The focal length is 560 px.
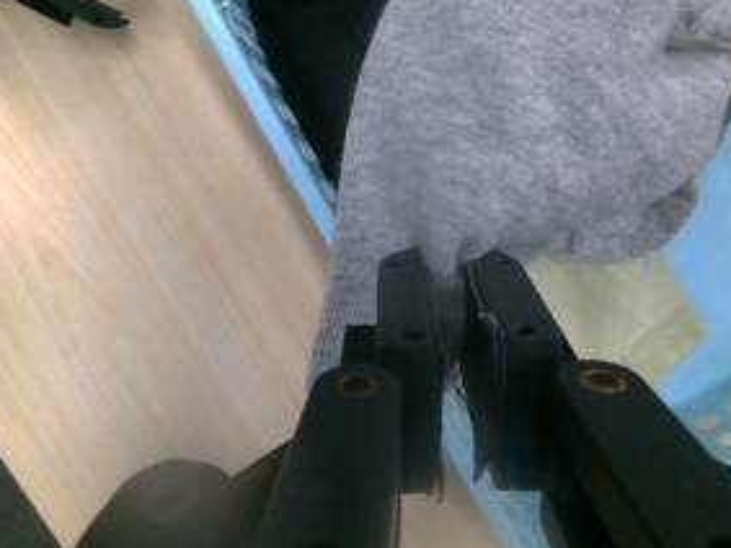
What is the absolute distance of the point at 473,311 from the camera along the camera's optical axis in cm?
9.3

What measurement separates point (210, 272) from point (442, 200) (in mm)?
168

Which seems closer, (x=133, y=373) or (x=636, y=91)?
(x=636, y=91)

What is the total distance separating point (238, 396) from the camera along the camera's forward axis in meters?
0.266

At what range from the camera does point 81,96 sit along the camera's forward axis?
249 millimetres

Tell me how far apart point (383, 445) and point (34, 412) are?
263 millimetres

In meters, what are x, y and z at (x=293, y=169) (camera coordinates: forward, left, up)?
(0.169, 0.021, 0.031)

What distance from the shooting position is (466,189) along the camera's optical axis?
4.49 inches

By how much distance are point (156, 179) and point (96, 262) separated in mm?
46

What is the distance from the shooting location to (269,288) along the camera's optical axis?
0.849 feet

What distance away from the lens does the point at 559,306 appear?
0.794 ft

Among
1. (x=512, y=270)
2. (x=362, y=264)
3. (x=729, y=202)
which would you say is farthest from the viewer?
(x=729, y=202)

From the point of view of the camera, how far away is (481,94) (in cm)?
11.3

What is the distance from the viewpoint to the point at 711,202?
248mm

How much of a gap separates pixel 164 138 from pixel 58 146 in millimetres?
47

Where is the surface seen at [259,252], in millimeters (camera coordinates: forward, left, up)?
(257, 47, 10)

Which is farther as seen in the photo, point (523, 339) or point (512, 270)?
point (512, 270)

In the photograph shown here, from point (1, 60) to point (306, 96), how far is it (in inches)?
5.64

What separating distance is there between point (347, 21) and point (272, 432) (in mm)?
186

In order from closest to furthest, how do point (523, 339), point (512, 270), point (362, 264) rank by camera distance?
point (523, 339)
point (512, 270)
point (362, 264)

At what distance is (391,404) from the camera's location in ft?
0.220

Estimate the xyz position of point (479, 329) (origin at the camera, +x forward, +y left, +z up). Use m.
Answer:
(0.089, -0.018, -0.009)
